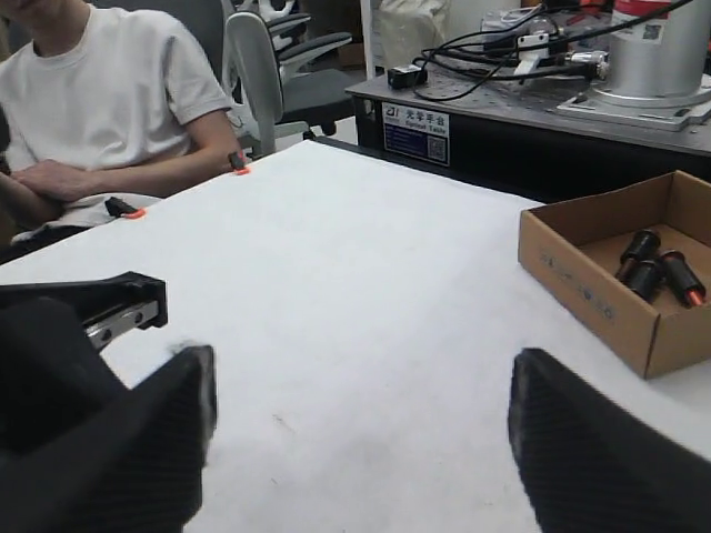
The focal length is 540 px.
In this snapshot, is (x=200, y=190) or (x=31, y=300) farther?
(x=200, y=190)

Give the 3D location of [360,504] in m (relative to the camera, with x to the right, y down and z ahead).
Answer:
(-0.001, 0.137, 0.284)

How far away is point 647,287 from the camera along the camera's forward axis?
1.267ft

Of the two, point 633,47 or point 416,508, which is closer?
point 416,508

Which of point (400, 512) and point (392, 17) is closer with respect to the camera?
point (400, 512)

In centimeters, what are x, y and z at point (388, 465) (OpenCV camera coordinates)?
(1.5, 12.4, 30.2)

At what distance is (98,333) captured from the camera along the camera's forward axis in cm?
19.2

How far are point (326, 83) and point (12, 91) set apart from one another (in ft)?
4.344

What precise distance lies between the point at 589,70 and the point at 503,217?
21.3 cm

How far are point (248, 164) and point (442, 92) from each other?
27.2 centimetres

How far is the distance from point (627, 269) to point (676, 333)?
9.2cm

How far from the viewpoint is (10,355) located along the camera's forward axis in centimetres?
14.9

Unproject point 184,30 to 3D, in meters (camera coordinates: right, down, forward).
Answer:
(-0.333, -0.398, 1.027)

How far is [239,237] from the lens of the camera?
55.1 centimetres

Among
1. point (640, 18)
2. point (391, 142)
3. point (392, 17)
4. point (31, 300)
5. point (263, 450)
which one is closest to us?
point (31, 300)

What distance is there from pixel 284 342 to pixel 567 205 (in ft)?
0.812

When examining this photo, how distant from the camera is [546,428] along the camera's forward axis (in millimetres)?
101

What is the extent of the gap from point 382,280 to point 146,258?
0.243 metres

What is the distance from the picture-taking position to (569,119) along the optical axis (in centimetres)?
56.6

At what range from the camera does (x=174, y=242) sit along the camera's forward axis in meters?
0.554

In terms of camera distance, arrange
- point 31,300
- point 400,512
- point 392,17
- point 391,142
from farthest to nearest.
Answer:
point 392,17
point 391,142
point 400,512
point 31,300

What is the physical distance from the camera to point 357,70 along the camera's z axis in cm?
355.3

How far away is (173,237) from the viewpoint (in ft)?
1.860
